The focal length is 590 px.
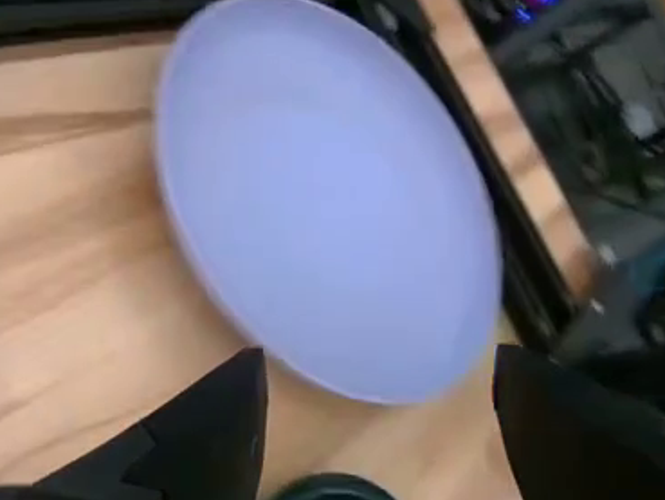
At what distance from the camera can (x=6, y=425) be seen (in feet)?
0.696

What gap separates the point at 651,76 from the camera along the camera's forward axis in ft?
8.403

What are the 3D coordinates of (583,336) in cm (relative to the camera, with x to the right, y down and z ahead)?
(19.8, 6.9, 46.1)

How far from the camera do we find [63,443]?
0.222 meters

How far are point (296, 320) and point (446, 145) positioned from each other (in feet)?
0.622

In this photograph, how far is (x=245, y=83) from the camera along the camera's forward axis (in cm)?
33.4

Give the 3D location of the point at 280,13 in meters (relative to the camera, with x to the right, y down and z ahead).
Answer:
(-0.031, -0.139, 0.349)

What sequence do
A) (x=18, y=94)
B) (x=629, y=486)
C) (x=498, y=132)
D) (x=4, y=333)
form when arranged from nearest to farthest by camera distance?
(x=629, y=486)
(x=4, y=333)
(x=18, y=94)
(x=498, y=132)

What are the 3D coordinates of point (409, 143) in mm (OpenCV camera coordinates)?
(54, -74, 413)

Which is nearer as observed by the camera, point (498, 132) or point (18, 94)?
point (18, 94)

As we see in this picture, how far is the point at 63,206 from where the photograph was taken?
0.256 m

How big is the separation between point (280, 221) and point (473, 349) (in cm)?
14.2

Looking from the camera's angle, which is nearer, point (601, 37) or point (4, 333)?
point (4, 333)

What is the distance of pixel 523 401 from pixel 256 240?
23.0 centimetres

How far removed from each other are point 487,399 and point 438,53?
27.9 cm

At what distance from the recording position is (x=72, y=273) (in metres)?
0.248

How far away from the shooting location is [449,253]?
397 mm

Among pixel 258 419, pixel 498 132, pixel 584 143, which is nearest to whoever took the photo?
pixel 258 419

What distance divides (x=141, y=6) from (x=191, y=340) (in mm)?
175

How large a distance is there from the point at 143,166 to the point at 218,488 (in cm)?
24.0

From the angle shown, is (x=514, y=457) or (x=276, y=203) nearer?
(x=514, y=457)

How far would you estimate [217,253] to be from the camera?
11.26 inches

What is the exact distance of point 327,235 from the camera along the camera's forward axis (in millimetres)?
346
